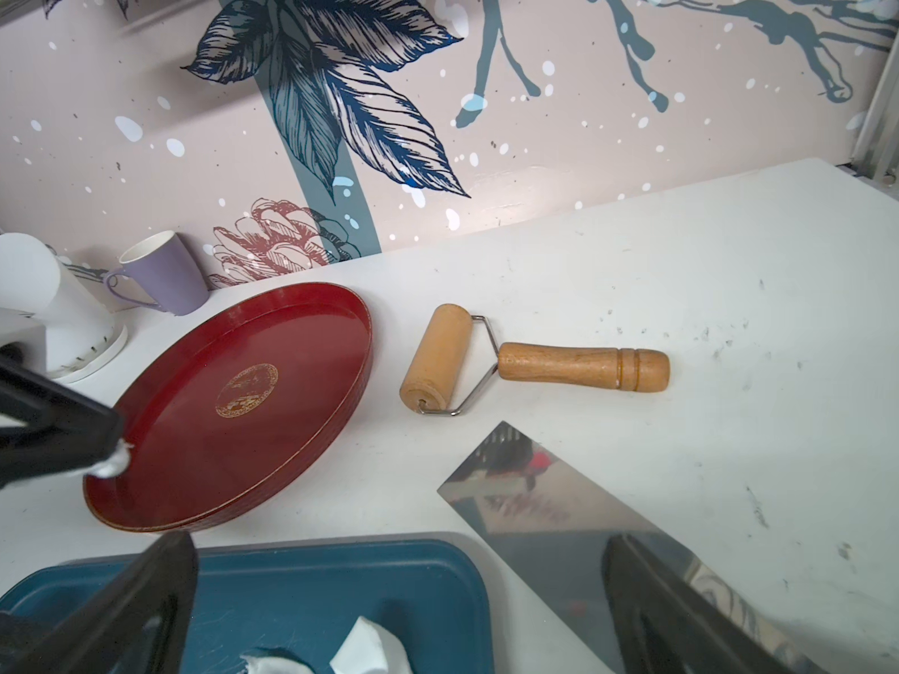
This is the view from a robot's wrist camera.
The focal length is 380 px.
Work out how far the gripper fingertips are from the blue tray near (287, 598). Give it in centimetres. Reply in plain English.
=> The blue tray near (287, 598) sits 19.6 centimetres from the gripper's fingertips.
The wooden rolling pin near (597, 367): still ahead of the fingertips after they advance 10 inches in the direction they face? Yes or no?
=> No.
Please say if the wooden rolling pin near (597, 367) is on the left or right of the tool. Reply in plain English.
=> With respect to the fingers, the wooden rolling pin near (597, 367) is located on the right.
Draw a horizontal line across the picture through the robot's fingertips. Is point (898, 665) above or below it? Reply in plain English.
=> In the picture, point (898, 665) is below the robot's fingertips.
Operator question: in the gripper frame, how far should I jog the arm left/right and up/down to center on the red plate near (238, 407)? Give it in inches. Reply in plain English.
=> The alignment correction needed for the red plate near (238, 407) in gripper coordinates is 7.4 inches left and 5.9 inches down.
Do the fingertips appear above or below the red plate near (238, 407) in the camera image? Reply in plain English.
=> In the camera image, the fingertips are below the red plate near (238, 407).
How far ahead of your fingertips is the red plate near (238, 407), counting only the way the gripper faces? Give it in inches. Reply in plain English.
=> The axial distance from the jaws to the red plate near (238, 407) is 10.2 inches.
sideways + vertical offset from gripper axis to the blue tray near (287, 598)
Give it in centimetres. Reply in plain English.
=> The sideways and vertical offset from the gripper's axis to the blue tray near (287, 598) is 8.3 centimetres left and 15.8 centimetres down.
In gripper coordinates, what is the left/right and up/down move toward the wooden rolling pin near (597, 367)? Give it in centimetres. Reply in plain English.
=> The sideways and vertical offset from the gripper's axis to the wooden rolling pin near (597, 367) is 12.7 centimetres right and 5.2 centimetres down.
